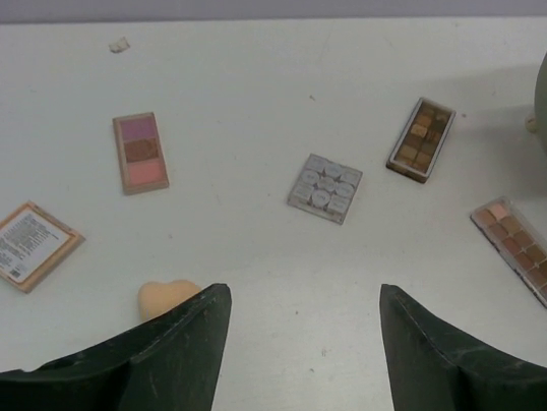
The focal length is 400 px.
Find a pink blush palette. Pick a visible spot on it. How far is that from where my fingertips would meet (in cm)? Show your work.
Where the fingertips would meet: at (303, 293), depth: about 14.9 cm
Pink blush palette: at (143, 170), depth: about 42.9 cm
Ahead = object depth - fingertip depth = 42.9 - 14.9 = 28.0 cm
Right of the fingertips: about -18.2 cm
Down from the fingertips: about -10.1 cm
Total distance = sqrt(ahead^2 + right^2 + down^2) = sqrt(28.0^2 + (-18.2)^2 + (-10.1)^2) = 34.9 cm
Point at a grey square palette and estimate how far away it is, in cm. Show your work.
Location: (323, 190)
Opposite edges: (298, 177), (352, 198)
Size in pixels = sqrt((352 - 298)^2 + (198 - 177)^2) = 58 px
Physical size: about 6.4 cm
Depth = focal length * physical size / size in pixels = 400 * 6.4 / 58 = 44.1 cm
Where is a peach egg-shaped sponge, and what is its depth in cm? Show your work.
Location: (157, 297)
Opposite edges: (138, 306), (189, 281)
Size in pixels = sqrt((189 - 138)^2 + (306 - 281)^2) = 57 px
Physical size: about 4.7 cm
Depth = focal length * physical size / size in pixels = 400 * 4.7 / 57 = 33.0 cm
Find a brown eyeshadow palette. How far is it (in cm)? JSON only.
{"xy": [532, 258], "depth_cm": 43.4}
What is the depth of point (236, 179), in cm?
44.5
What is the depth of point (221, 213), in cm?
42.2
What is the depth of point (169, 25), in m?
0.56
